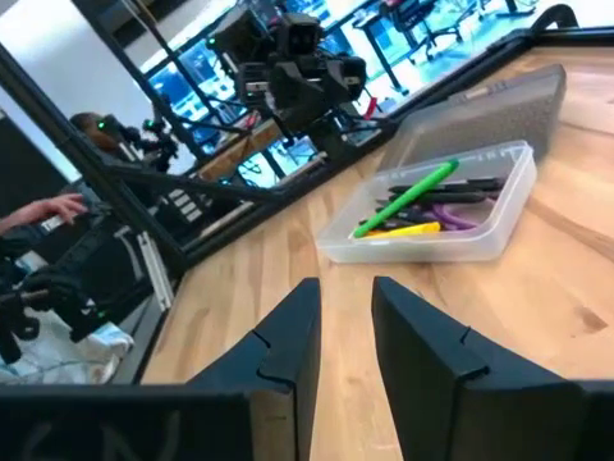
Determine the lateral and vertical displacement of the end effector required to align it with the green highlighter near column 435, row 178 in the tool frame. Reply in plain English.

Go 11.5 centimeters to the right and 4.7 centimeters down.

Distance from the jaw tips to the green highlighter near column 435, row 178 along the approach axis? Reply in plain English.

That'd be 34.1 centimeters.

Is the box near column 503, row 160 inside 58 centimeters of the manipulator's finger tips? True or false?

true

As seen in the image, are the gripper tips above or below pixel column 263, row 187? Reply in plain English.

The gripper tips appear below pixel column 263, row 187 in the image.

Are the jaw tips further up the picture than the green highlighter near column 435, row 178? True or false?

False.

